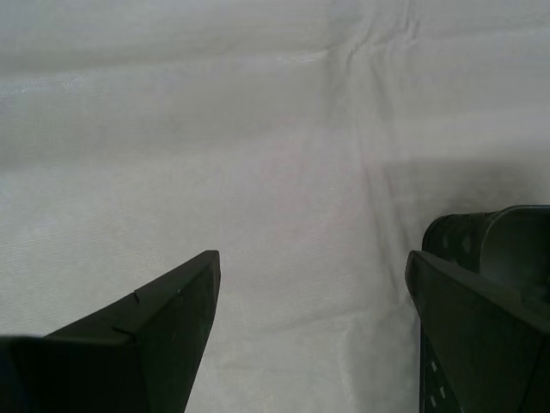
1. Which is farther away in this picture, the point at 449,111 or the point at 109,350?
the point at 449,111
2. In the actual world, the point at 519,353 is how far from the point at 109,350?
approximately 71 mm
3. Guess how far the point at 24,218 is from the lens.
approximately 194 mm
